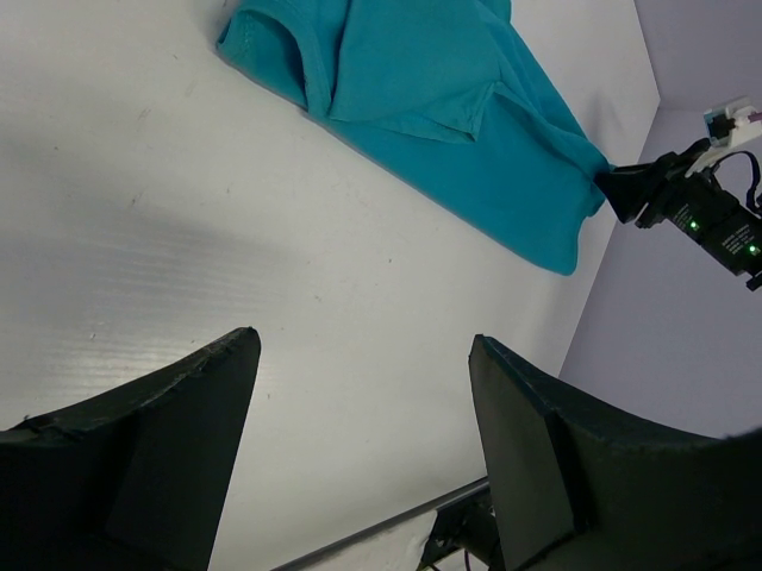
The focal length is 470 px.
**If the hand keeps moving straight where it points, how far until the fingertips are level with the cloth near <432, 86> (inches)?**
around 9 in

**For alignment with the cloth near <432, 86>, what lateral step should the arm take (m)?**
0.04 m right

